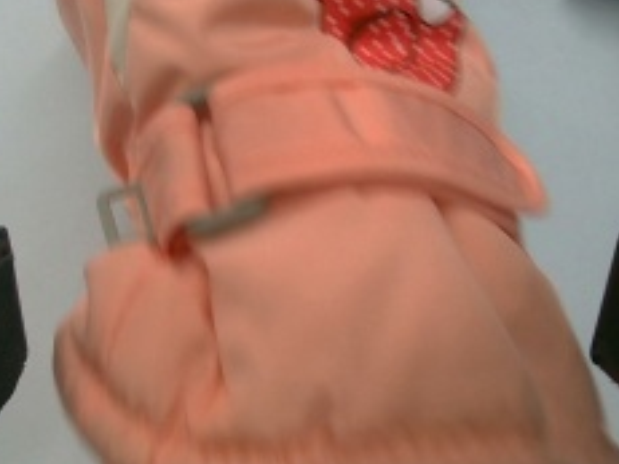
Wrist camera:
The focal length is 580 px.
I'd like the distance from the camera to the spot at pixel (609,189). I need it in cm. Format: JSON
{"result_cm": 20.4}

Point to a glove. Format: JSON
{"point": [320, 344]}

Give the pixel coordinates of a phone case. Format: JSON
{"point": null}

